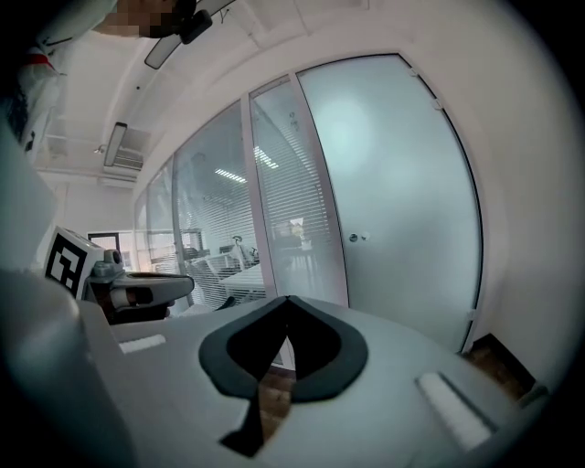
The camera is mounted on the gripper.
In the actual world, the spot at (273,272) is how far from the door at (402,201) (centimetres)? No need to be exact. 79 cm
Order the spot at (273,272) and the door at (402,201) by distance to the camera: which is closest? The door at (402,201)
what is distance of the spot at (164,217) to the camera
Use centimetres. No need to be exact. 125 cm
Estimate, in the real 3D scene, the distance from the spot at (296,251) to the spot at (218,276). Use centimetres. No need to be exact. 67 cm
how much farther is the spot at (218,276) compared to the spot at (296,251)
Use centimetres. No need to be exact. 21 cm
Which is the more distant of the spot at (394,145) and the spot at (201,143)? The spot at (201,143)
